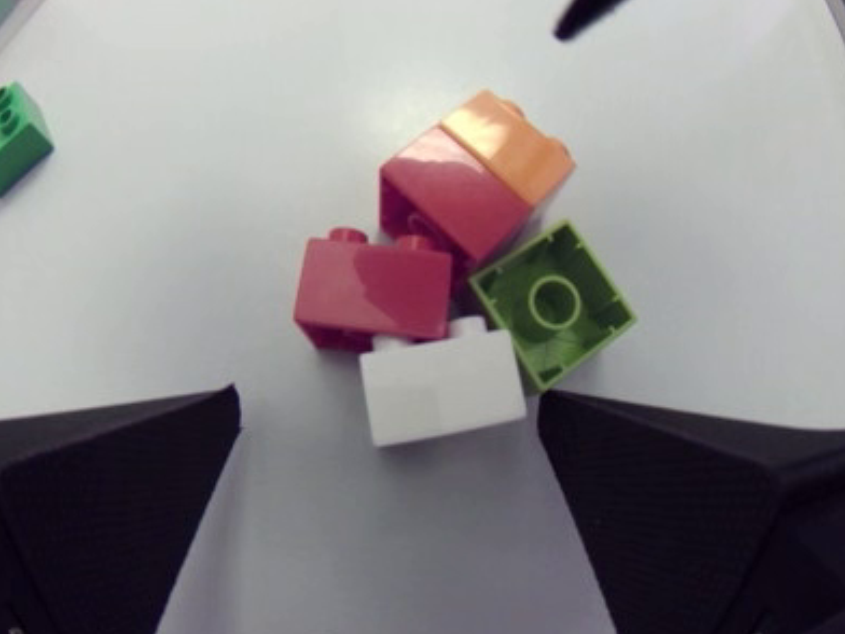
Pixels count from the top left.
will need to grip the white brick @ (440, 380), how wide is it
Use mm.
19mm.

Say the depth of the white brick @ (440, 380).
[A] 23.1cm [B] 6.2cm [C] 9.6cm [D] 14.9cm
C

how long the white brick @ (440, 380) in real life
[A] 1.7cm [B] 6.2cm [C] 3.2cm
C

